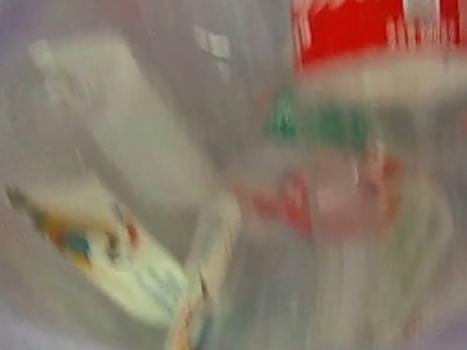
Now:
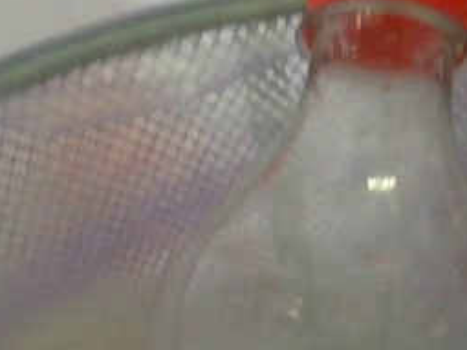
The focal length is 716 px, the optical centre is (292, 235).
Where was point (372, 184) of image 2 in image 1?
out of view
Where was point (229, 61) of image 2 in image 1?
out of view
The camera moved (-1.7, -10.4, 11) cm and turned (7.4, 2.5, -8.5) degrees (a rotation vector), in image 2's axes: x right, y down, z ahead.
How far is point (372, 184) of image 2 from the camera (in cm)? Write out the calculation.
Same point in image 1: out of view, so can't triangulate
Estimated depth ≈ 11.0 cm
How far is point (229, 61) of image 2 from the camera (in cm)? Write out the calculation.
Same point in image 1: out of view, so can't triangulate
Estimated depth ≈ 15.7 cm
